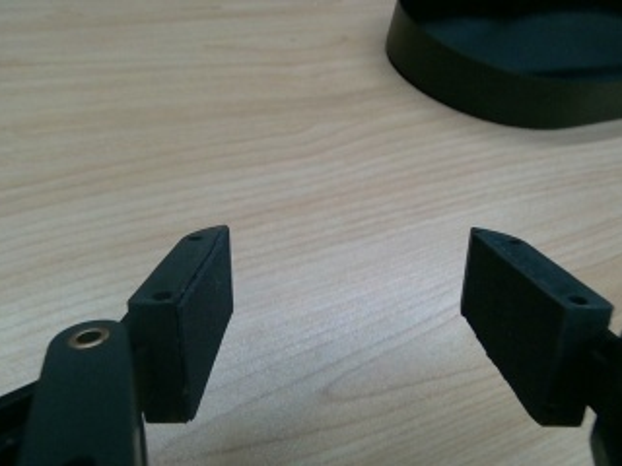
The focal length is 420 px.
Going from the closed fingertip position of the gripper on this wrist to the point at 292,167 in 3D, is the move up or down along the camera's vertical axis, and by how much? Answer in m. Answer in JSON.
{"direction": "up", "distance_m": 0.038}

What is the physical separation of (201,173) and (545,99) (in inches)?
7.40

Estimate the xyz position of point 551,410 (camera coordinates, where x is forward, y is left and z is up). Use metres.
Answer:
(0.073, -0.042, -0.031)

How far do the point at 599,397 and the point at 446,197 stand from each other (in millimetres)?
139

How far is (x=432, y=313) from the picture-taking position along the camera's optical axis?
0.510 feet

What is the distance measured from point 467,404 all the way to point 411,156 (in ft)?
0.408

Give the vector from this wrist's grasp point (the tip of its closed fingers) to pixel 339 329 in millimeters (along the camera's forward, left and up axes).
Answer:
(34, -1, -26)

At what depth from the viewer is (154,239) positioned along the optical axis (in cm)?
16.4

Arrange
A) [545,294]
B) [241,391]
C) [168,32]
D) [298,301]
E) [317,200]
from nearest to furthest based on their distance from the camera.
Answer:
[545,294] → [241,391] → [298,301] → [317,200] → [168,32]

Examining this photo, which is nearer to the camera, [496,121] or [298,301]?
[298,301]

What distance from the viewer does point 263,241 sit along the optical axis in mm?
169

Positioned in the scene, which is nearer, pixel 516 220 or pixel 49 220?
pixel 49 220

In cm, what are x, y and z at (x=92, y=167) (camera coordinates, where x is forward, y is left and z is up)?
(18.5, 9.7, 2.9)

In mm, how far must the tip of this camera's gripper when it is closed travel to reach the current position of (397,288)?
55

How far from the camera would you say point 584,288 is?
0.073 metres

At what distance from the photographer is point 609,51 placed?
327 mm

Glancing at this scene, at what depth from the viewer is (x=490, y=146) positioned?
22.9 centimetres

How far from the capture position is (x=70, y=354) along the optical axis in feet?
0.203

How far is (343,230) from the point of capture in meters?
0.178

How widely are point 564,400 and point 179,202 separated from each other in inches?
5.92

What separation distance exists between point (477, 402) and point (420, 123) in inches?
6.06

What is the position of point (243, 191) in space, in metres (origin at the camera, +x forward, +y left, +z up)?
(0.186, 0.030, 0.018)

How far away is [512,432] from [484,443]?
1.0 centimetres

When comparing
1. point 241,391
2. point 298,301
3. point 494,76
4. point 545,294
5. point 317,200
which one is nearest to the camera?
point 545,294

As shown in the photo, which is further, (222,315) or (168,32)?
(168,32)

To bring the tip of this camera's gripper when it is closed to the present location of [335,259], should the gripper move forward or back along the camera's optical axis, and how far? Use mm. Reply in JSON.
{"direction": "forward", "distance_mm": 53}

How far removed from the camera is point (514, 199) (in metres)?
0.203
